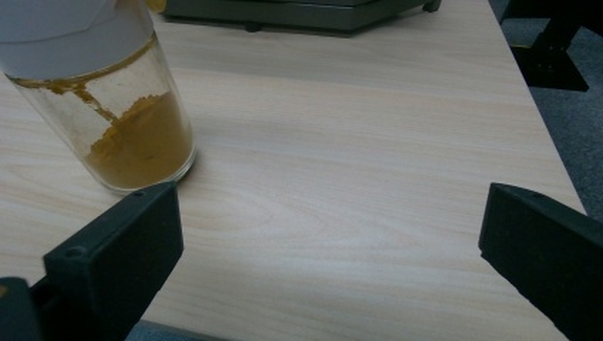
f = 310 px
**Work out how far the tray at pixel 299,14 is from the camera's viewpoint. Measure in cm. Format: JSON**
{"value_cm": 26.5}

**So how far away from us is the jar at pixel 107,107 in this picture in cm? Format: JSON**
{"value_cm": 11.6}

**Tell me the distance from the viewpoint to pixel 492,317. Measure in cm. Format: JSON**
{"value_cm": 11.9}

